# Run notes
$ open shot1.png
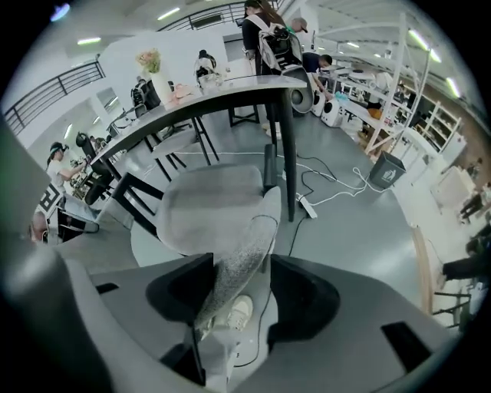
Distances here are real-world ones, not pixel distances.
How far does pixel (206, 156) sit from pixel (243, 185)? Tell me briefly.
It's about 65 centimetres.

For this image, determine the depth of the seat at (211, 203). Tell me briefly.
Around 38 centimetres.

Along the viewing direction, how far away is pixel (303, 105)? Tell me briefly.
Somewhere near 90 centimetres.

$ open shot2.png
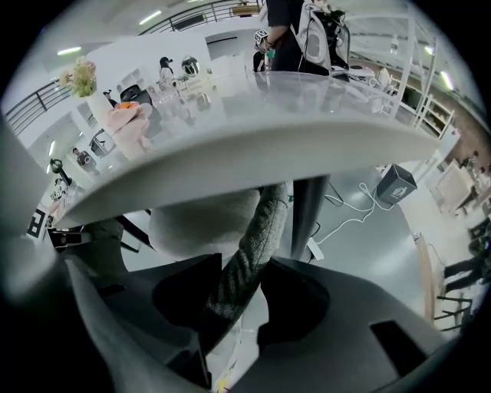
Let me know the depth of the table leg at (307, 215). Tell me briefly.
Roughly 16 centimetres from the viewpoint.

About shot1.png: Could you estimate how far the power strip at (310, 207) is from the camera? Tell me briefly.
73 centimetres or so.

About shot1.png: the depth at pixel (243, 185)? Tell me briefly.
Roughly 40 centimetres from the viewpoint.

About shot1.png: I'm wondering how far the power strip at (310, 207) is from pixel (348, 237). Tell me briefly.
Around 34 centimetres.

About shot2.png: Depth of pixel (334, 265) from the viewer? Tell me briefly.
About 51 centimetres from the camera.

